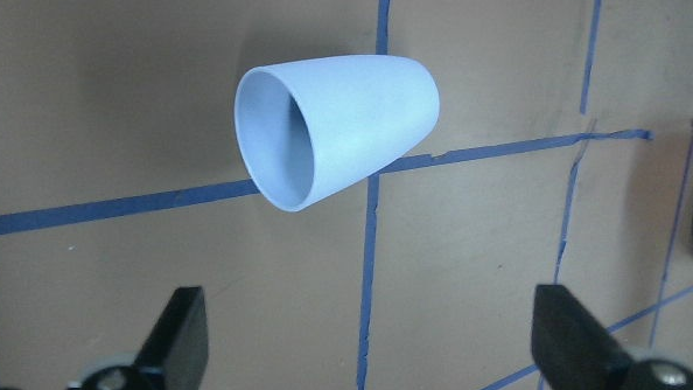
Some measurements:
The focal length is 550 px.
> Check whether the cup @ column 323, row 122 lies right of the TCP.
no
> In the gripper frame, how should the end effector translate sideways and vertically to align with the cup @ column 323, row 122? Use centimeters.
1.7 to the left, then 3.7 up
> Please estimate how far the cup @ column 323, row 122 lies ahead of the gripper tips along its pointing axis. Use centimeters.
11.7
